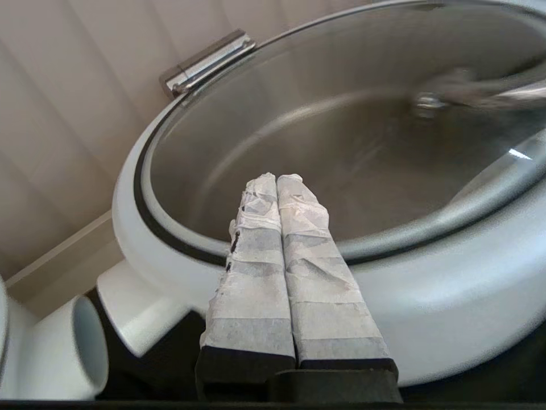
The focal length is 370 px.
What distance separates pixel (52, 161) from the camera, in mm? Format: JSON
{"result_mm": 383}
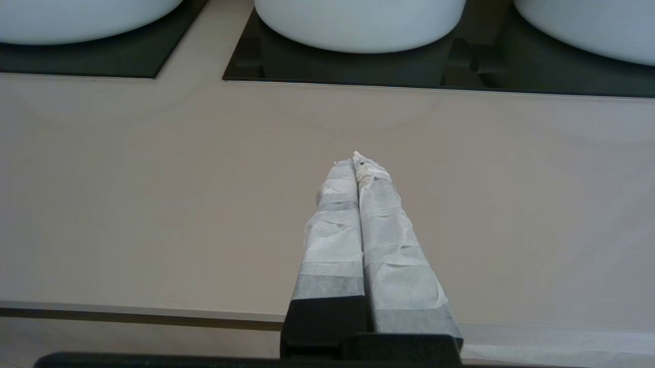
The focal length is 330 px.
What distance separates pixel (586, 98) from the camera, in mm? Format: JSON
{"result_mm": 362}
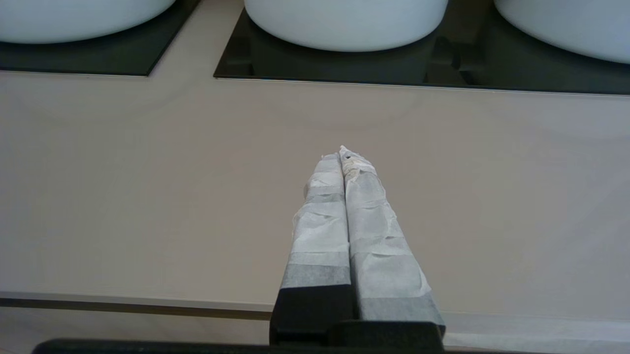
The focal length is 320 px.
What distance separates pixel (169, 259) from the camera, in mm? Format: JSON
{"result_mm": 238}
